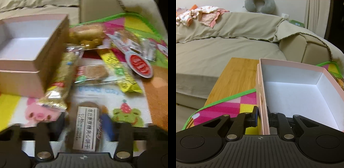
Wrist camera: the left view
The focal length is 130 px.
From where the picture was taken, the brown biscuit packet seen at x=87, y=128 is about 14.7 cm away.
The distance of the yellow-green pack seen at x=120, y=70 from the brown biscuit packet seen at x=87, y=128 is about 10.5 cm.
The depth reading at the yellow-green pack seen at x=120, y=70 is 20.5 cm.
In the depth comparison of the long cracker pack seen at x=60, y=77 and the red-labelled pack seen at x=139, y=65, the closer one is the long cracker pack.
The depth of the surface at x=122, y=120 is 16.8 cm.
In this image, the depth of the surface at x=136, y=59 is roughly 22.7 cm.
